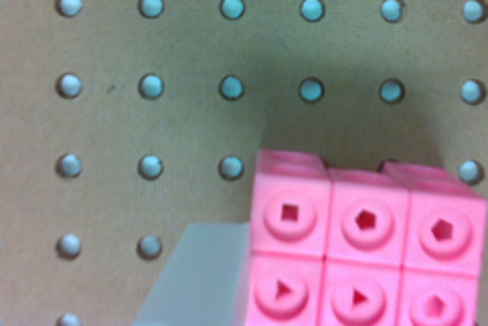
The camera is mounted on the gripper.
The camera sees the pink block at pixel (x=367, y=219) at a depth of 6.2 in.
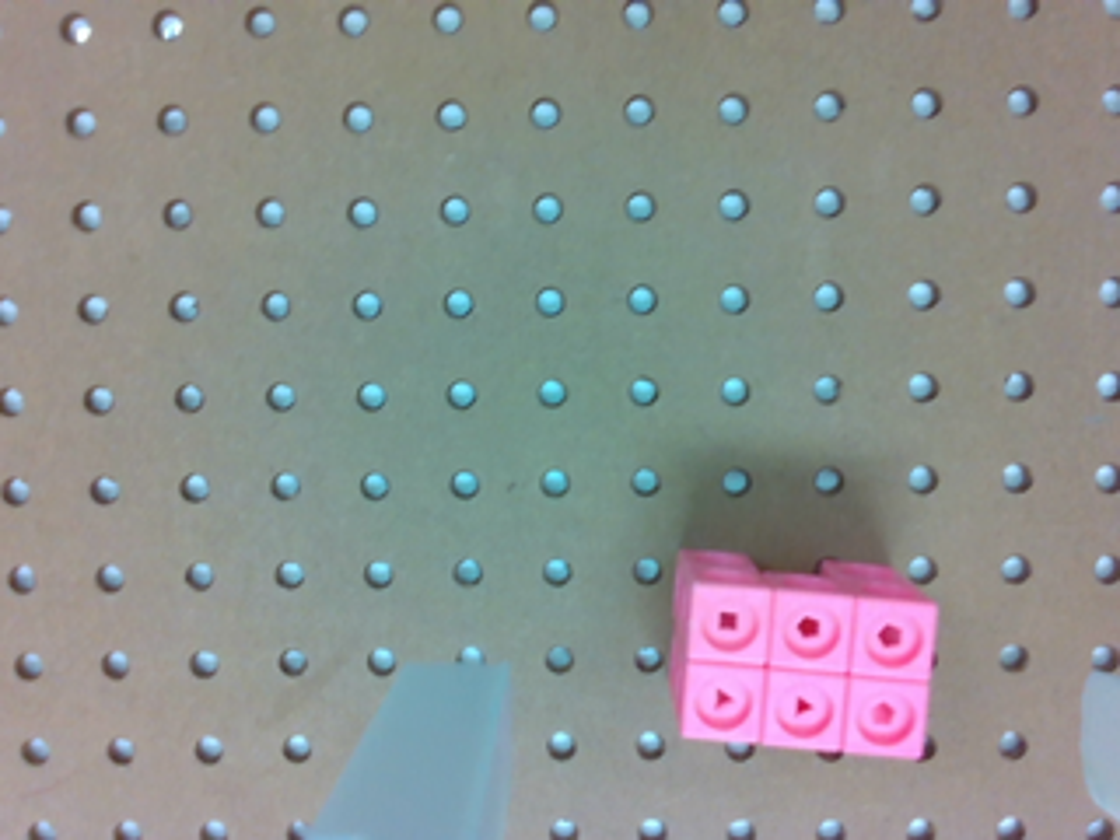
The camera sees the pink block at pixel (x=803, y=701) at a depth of 10.1 in.
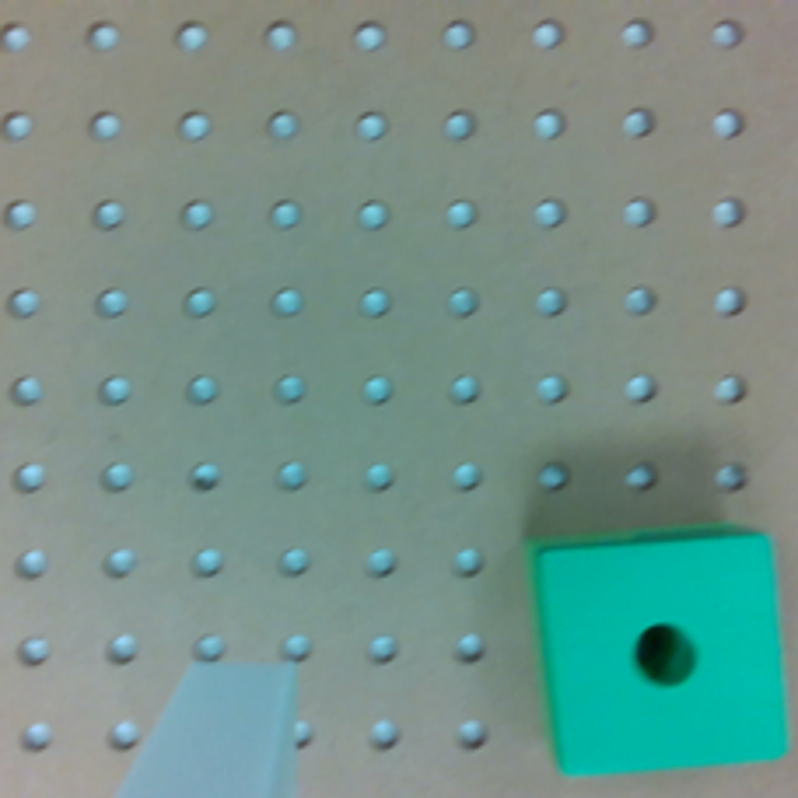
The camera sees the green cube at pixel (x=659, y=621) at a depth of 14.1 in.
